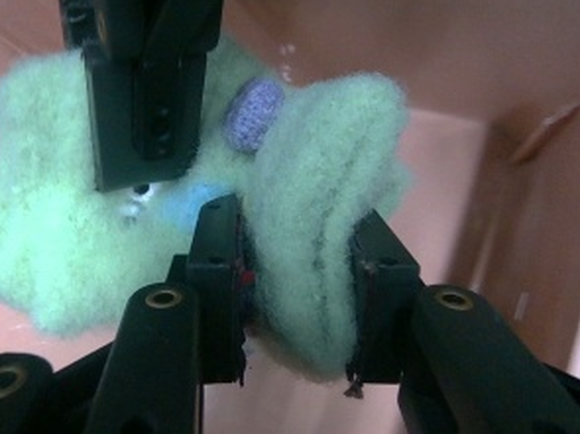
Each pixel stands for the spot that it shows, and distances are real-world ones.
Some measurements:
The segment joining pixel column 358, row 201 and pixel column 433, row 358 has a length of 3.4 centimeters.
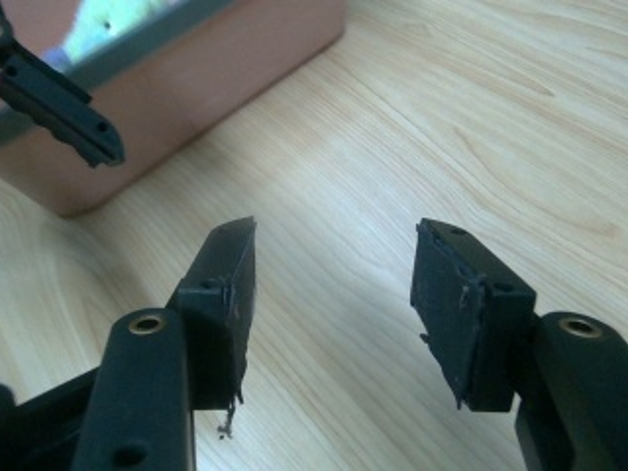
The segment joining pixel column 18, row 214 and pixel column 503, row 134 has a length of 30.6 centimeters.
